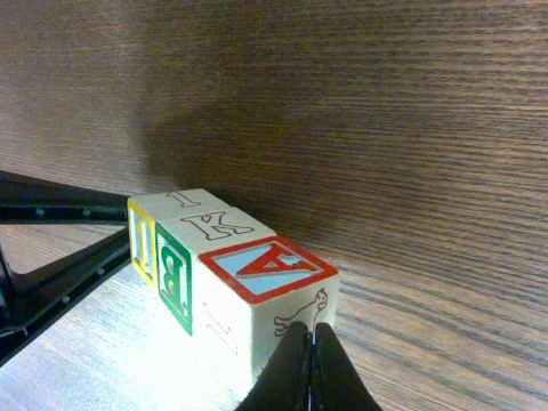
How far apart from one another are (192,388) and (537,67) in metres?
0.216

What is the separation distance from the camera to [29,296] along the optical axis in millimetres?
147

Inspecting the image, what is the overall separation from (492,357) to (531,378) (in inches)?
0.46

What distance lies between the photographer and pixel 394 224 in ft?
0.393

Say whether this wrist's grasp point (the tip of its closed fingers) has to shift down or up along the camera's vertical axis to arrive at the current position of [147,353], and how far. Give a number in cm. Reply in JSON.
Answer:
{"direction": "down", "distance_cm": 5.4}

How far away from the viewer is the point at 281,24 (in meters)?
0.127

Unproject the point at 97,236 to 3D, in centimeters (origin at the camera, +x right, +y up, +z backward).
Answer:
(-10.5, -1.9, -23.1)

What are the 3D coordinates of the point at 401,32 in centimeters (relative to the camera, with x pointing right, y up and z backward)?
(3.7, 5.1, -10.5)

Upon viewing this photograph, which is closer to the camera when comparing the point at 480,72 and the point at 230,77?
the point at 480,72

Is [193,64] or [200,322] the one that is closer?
[200,322]

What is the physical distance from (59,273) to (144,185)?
5.6 cm

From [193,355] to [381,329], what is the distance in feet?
0.374

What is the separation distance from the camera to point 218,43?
0.145 metres

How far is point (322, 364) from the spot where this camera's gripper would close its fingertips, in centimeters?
2.6

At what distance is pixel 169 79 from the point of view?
0.165 meters

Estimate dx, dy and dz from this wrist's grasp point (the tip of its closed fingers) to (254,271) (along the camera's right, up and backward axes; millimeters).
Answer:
(-13, 17, -4)

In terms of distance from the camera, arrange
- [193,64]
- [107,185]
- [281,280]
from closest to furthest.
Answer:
1. [281,280]
2. [193,64]
3. [107,185]

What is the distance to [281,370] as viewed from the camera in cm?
6.7

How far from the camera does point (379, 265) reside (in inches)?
4.98

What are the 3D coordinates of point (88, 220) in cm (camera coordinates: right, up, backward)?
(-7.0, -0.6, -14.7)

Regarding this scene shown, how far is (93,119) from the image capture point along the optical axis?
0.669 feet

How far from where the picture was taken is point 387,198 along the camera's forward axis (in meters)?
0.119

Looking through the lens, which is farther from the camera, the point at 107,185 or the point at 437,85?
the point at 107,185

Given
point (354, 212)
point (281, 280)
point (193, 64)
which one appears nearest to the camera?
point (281, 280)

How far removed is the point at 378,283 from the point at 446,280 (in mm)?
24

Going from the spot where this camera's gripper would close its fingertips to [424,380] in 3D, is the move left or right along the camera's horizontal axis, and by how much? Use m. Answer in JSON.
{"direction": "right", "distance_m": 0.045}

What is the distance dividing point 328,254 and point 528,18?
0.306 ft
